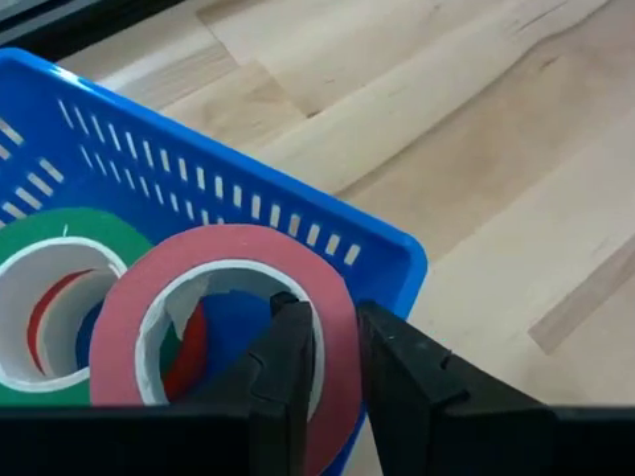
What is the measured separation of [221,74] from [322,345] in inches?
6.69

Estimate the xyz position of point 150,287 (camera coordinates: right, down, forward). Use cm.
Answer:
(-4.1, 1.2, 10.2)

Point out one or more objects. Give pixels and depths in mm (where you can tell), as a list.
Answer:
- blue basket (263, 217)
- pink tape roll (154, 311): 100 mm

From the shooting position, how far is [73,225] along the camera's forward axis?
135 mm

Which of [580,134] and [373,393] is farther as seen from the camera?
[580,134]

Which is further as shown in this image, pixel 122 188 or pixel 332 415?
pixel 122 188

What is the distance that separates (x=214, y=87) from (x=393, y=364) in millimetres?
183

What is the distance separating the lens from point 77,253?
0.440 feet

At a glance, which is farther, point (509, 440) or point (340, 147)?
point (340, 147)

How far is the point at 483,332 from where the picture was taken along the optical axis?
7.17 inches

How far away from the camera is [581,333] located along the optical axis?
0.184m

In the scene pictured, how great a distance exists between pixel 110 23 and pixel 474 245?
21.3 cm

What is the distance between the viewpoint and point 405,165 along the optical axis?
208mm

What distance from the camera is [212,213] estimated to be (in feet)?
0.540

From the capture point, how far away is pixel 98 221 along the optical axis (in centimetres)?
13.6

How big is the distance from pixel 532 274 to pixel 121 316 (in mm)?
169

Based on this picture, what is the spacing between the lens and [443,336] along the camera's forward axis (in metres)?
0.180

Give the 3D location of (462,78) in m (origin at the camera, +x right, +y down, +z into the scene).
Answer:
(0.076, -0.084, 0.230)
